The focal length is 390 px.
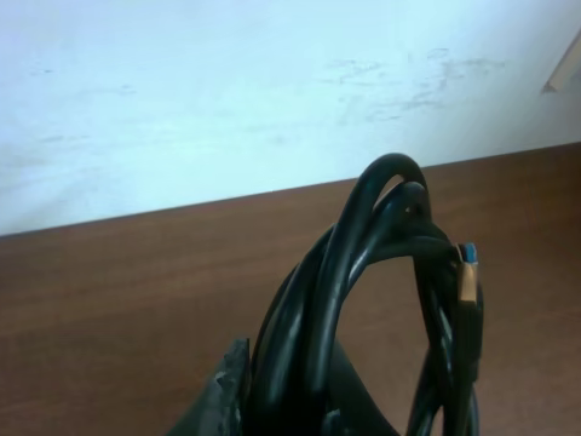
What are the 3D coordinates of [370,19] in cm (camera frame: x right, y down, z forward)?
(9.0, -22.1, 43.7)

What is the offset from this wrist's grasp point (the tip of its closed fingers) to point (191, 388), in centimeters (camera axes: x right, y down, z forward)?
(-10.6, 14.9, 32.6)

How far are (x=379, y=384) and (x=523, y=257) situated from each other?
293 millimetres

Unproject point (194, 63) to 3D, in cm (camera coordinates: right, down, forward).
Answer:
(-10.3, -16.6, 42.1)

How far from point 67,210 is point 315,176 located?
0.351m

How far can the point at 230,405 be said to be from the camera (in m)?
0.062

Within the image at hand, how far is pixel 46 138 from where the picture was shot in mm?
440

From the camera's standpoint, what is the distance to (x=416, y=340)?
0.468 metres

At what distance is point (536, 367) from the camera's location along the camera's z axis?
454 millimetres

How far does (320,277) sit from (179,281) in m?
0.449

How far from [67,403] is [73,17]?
38.1 centimetres

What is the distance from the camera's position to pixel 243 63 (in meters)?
0.436

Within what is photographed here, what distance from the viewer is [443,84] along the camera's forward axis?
0.534 metres

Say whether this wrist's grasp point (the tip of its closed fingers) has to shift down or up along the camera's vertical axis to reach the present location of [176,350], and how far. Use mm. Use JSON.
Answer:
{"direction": "down", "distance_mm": 117}

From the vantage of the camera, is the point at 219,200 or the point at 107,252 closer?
the point at 107,252

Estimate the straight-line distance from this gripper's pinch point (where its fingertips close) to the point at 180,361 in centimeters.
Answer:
38.6

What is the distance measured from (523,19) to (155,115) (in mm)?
469

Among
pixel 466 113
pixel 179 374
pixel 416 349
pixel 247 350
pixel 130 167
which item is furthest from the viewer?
pixel 466 113

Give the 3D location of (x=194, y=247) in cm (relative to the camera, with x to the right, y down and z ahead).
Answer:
(-13.1, 4.0, 53.5)

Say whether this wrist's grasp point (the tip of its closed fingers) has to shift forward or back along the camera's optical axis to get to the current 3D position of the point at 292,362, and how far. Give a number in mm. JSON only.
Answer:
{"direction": "back", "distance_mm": 17}

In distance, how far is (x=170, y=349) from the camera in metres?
0.447

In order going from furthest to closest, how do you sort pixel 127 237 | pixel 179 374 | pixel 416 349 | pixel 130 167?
pixel 127 237, pixel 130 167, pixel 416 349, pixel 179 374

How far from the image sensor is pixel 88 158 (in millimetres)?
473

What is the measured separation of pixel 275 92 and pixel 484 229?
36.8 centimetres

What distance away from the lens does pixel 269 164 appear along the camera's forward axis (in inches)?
22.10

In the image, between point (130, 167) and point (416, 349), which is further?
point (130, 167)

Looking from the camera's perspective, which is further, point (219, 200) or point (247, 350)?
point (219, 200)
